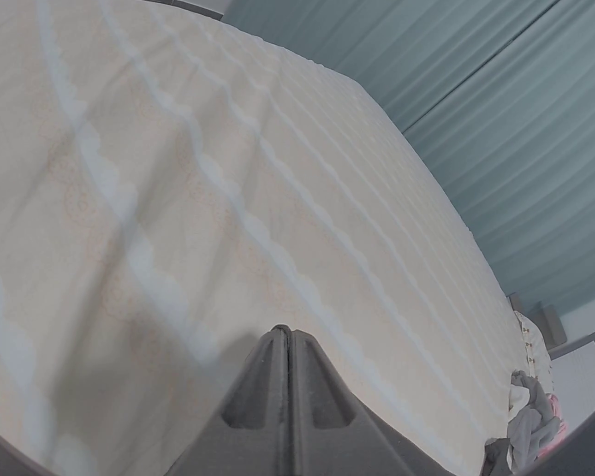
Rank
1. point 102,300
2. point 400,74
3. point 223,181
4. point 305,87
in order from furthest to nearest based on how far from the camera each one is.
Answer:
point 400,74 → point 305,87 → point 223,181 → point 102,300

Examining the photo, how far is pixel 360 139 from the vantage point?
45.3 centimetres

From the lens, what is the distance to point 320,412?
5.7 cm

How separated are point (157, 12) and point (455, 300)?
2.168ft

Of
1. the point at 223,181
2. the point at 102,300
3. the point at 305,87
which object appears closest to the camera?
the point at 102,300

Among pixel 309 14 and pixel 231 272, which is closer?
pixel 231 272

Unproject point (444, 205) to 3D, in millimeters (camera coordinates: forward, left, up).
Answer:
(784, -535, 109)

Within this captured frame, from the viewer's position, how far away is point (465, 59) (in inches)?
34.74

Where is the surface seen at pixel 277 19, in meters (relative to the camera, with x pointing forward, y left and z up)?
(1.270, 0.127, 1.526)

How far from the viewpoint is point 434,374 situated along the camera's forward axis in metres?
0.230

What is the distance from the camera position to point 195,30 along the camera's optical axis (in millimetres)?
254

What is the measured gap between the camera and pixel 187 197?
0.137 meters

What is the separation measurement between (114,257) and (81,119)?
0.098 meters

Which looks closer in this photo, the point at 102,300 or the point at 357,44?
the point at 102,300

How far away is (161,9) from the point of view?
0.222m

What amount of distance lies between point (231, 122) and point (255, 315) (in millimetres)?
168

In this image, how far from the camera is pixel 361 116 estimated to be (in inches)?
22.93

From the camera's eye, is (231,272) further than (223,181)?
No

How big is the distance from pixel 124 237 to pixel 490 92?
1.535 metres

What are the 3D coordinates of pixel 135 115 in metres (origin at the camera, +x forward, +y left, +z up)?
(0.135, 0.115, 0.085)

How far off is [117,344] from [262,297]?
0.082m

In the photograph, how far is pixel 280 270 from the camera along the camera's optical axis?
16.1cm

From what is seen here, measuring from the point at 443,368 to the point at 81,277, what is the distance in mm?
349
